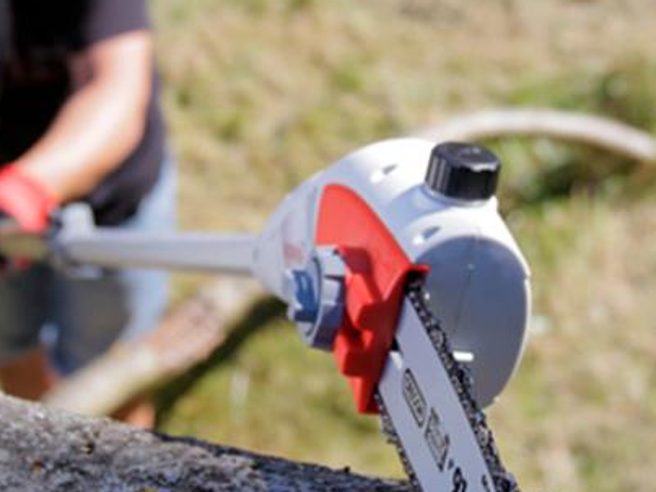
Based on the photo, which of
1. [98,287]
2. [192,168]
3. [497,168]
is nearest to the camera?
[497,168]

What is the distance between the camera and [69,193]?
8.41 ft

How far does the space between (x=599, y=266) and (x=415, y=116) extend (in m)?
1.11

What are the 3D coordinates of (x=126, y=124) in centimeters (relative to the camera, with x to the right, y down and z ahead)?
(-47, -28, 266)

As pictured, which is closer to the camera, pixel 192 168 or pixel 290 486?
pixel 290 486

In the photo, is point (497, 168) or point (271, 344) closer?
point (497, 168)

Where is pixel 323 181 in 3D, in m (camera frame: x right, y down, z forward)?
(-0.01, -0.08, 1.44)

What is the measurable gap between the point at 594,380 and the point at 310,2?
250 centimetres

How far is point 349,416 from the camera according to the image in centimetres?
396

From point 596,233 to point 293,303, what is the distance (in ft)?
10.3

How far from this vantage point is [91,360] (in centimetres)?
349

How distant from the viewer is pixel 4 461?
4.72 feet

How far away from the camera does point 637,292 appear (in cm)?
420

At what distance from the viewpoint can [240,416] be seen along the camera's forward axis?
3.97 m

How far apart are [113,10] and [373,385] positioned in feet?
5.19

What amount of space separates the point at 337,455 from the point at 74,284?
111 centimetres

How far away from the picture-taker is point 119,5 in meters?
2.65

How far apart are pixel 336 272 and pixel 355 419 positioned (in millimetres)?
2659

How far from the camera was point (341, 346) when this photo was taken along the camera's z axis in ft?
4.51

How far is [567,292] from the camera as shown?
164 inches

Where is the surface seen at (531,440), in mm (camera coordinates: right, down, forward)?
(646, 613, 3774)

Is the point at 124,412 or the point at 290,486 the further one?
the point at 124,412

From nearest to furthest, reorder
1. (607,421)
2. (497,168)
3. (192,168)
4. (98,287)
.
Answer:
(497,168) → (98,287) → (607,421) → (192,168)
